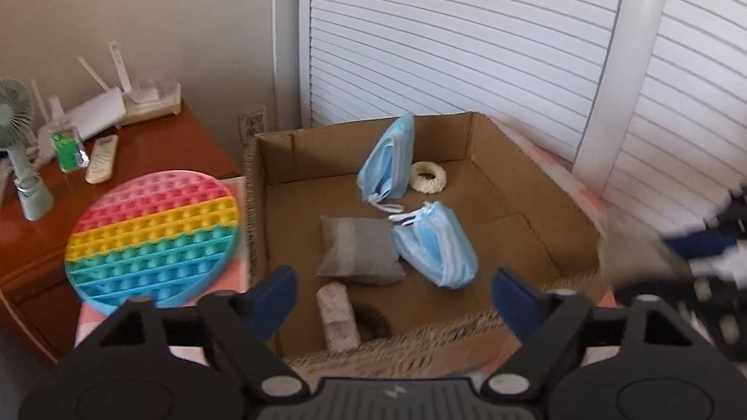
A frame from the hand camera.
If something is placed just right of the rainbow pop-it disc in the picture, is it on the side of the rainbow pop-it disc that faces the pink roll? Yes.
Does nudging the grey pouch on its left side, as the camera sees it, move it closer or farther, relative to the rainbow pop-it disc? Farther.
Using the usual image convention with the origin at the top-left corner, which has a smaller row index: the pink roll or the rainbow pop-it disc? The rainbow pop-it disc.
